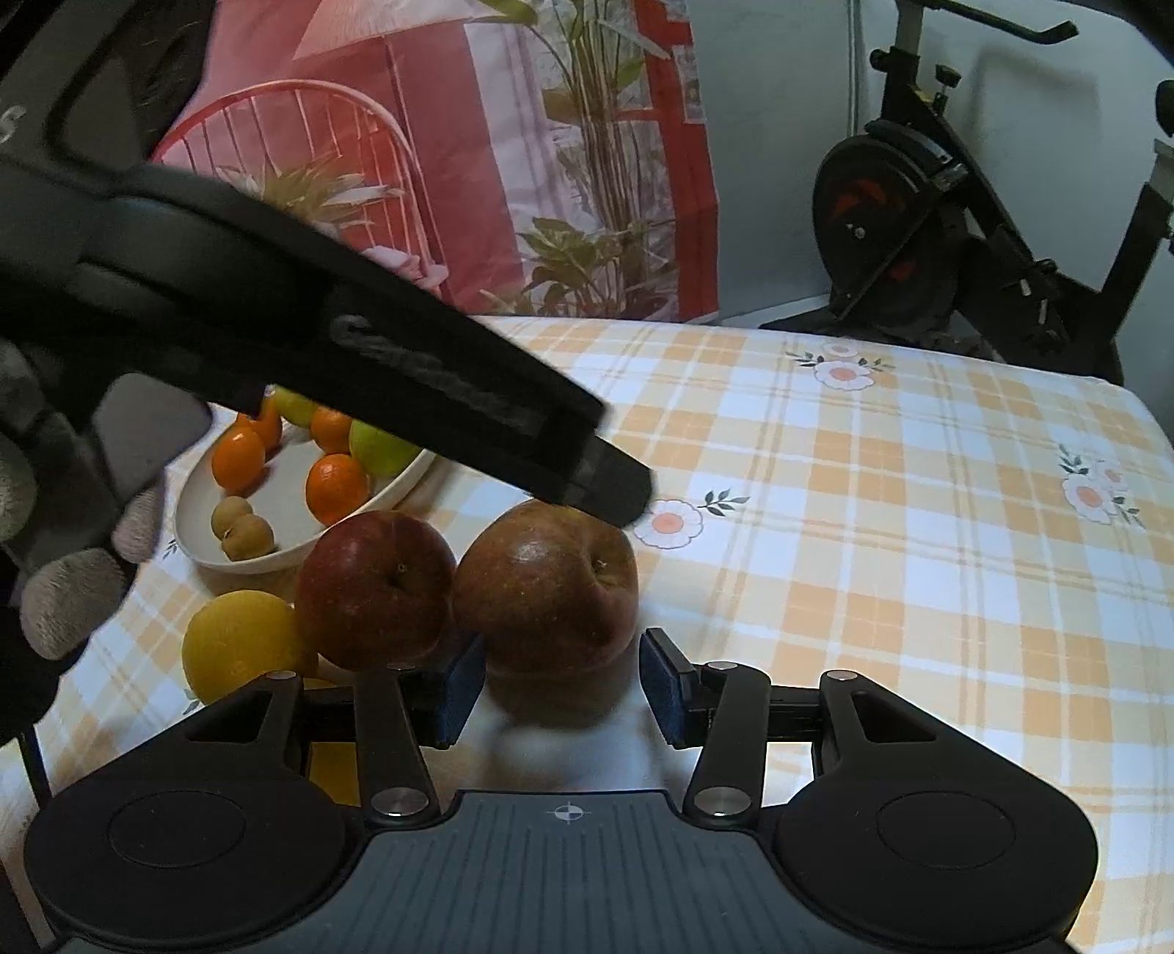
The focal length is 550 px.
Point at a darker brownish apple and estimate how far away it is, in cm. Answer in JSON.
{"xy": [548, 584], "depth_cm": 16.0}
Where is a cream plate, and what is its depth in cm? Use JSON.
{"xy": [279, 498], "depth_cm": 30.8}
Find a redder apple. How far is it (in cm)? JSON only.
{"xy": [373, 604], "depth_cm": 18.2}
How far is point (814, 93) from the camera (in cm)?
97.6
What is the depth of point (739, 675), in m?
0.094
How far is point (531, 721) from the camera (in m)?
0.186
